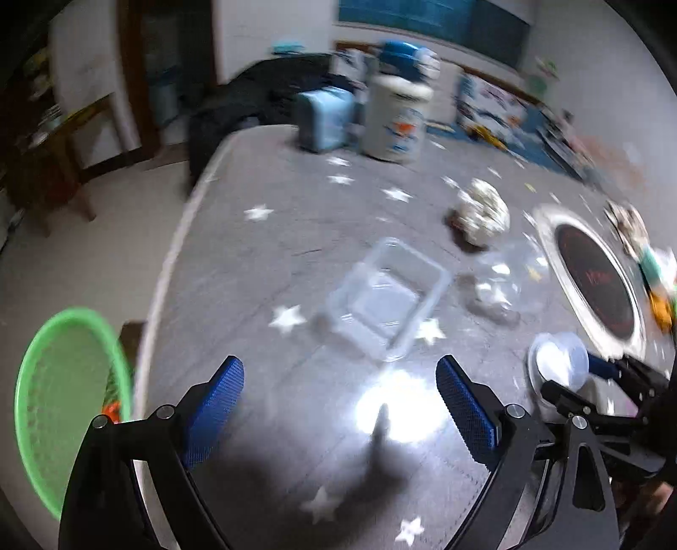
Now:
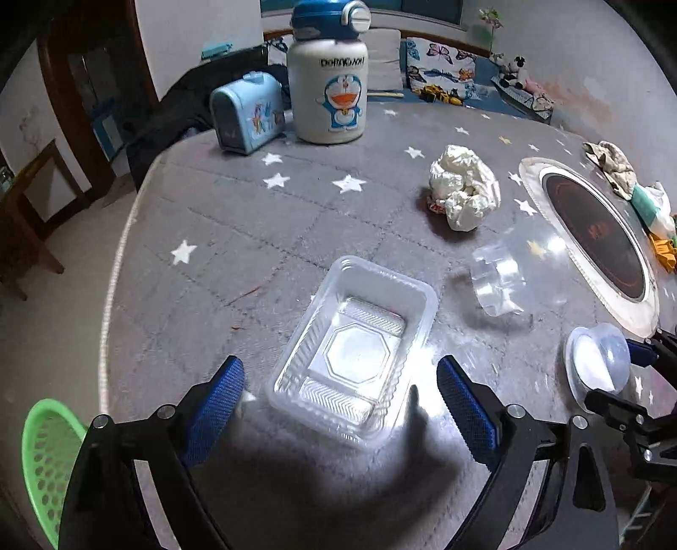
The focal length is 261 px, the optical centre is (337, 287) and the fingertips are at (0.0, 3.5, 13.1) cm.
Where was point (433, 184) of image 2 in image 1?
[458, 206]
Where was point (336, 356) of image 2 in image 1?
[369, 305]
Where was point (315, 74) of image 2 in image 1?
[386, 102]
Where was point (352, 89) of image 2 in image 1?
[413, 121]
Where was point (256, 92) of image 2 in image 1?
[336, 105]
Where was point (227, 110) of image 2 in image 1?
[311, 113]
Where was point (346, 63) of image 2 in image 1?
[412, 99]
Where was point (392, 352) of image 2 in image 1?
[408, 311]
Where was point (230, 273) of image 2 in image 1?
[296, 236]
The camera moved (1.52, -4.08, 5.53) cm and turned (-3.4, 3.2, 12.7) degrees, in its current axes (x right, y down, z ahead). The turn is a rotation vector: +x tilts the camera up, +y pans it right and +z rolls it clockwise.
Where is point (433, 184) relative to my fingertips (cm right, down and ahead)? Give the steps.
Match in image 1: (458, 206)
Lens distortion: too large to triangulate
Depth by eye ≈ 18.2 cm
Right of the camera ≈ 7.4 cm
Down from the camera ≈ -8.1 cm
From the fingertips = (right, down, depth) − fingertips = (7.4, -8.1, 18.2) − (0.0, 3.5, 13.1) = (7.4, -11.6, 5.1) cm
Between the fingers? no
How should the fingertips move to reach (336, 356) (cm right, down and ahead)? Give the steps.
Match in image 1: (369, 305)
Lens distortion: small
With the camera's turn undone = (369, 305) rotated by (3.4, -3.2, -12.7) degrees = (356, 284)
Shift in y = 284 − 356 = -72 px
Pixels from centre = 284 − 287 = -3 px
Depth = (focal length × move down − pixels from centre × move ahead) / shift = (261 × (-4.08) − (-3) × 5.53) / (-72) = (-1064.88 − (-16.59)) / (-72) = -1048.29 / (-72) = 14.6 cm
Right of the camera = (x − centre x) × depth / focal length = (336 − 337) × 14.6 / 261 = -0.1 cm
Down from the camera = (y − centre y) × depth / focal length = (356 − 287) × 14.6 / 261 = 3.9 cm
From the fingertips = (right, down, depth) − fingertips = (-0.1, 3.9, 14.6) − (0.0, 3.5, 13.1) = (-0.1, 0.4, 1.5) cm
Between the fingers? maybe
